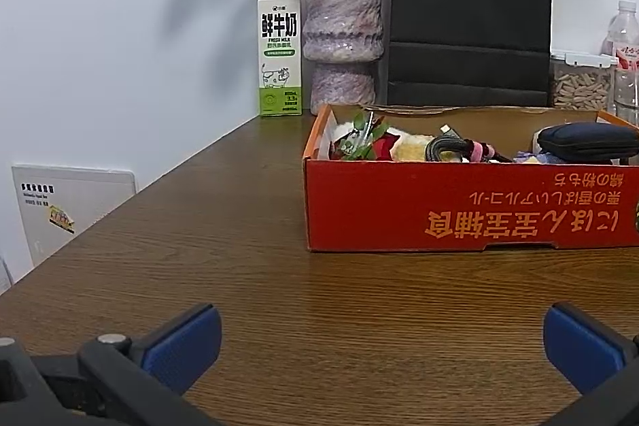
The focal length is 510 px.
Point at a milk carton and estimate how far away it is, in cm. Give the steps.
Location: (279, 45)
Opposite edges: (257, 48), (300, 47)
Size in the image = sqrt((300 - 257)^2 + (48 - 47)^2) = 43 px
Physical size: about 7.3 cm
Distance from the camera = focal length * physical size / size in the image = 510 * 7.3 / 43 = 86.6 cm
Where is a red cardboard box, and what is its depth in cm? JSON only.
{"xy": [497, 205], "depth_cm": 36.5}
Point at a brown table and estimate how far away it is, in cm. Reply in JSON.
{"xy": [388, 299], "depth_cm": 32.2}
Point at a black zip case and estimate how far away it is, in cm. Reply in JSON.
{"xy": [589, 141], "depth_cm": 40.0}
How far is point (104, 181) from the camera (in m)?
1.062
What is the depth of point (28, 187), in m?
1.103
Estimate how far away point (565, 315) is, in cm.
12.8
